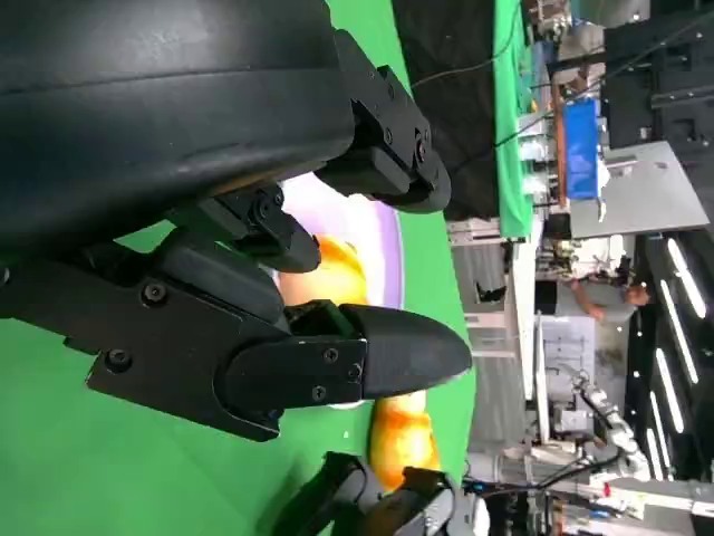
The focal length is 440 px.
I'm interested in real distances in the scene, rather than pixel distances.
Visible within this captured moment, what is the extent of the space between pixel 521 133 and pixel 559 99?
305 mm

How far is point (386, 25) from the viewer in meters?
0.477

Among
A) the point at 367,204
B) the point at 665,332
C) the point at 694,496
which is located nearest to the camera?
the point at 367,204

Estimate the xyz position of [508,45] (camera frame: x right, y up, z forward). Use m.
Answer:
(0.295, 0.459, 0.888)

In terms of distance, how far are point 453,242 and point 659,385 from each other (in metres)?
4.003

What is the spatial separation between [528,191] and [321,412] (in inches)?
37.58

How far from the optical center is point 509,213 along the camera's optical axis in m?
1.093

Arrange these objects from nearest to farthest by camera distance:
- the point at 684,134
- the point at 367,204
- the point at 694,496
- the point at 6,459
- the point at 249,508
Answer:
1. the point at 6,459
2. the point at 249,508
3. the point at 367,204
4. the point at 684,134
5. the point at 694,496

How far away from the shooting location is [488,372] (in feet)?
13.046

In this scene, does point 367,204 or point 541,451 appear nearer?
point 367,204

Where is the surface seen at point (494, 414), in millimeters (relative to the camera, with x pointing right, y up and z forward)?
(1115, -1233, 3714)

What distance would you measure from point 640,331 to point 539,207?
3743 mm

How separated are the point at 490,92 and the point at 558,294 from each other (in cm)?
366.2

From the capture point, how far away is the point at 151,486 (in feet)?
0.597

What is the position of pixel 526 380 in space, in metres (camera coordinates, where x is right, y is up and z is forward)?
(0.582, -0.396, 1.566)

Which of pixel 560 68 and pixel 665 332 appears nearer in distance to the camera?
pixel 560 68

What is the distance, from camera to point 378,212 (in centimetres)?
38.9

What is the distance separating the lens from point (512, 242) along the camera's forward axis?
1.258 m

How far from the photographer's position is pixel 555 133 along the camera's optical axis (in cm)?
112.2

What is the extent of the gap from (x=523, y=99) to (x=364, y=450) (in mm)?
1003

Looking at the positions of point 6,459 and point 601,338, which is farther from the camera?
point 601,338

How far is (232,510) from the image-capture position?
0.224 m

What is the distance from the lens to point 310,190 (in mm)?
304
